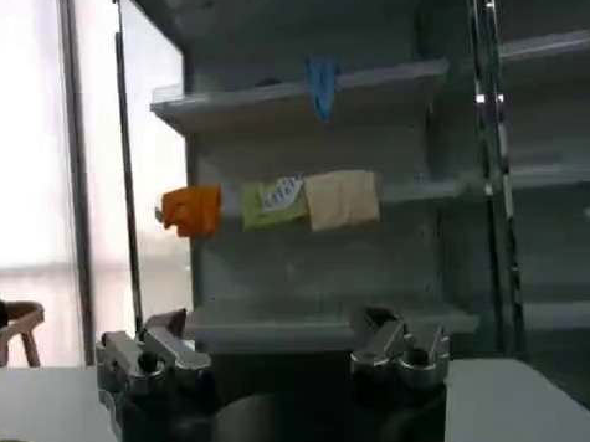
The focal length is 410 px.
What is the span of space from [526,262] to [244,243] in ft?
3.139

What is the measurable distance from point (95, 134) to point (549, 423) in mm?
2052

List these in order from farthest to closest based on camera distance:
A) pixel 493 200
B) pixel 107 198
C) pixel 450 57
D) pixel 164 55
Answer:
pixel 107 198 → pixel 164 55 → pixel 450 57 → pixel 493 200

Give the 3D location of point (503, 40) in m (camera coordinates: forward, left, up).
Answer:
(1.075, -0.516, 0.449)

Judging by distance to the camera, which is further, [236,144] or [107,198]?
[107,198]

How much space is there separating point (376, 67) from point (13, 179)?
186.7 cm

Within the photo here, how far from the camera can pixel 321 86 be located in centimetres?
119.6

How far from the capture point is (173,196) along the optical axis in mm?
1224

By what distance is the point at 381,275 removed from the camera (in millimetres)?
1516

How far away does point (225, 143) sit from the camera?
162.0 centimetres

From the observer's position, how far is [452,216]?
1.305 meters

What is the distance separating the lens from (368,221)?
116.9 centimetres

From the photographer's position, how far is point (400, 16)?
5.055ft

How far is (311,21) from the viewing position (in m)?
1.554

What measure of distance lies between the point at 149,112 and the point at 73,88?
96.6cm

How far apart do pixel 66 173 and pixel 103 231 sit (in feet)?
1.203

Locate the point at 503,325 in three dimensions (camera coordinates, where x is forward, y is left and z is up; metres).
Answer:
(1.017, -0.495, -0.251)

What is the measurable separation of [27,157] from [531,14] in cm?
218.4

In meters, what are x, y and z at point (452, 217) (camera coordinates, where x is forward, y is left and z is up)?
(1.307, -0.480, 0.009)

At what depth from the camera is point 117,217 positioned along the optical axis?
191.8cm

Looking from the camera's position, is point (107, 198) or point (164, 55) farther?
point (107, 198)

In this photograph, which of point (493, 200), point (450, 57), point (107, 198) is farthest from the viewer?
point (107, 198)

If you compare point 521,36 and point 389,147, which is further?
point 389,147
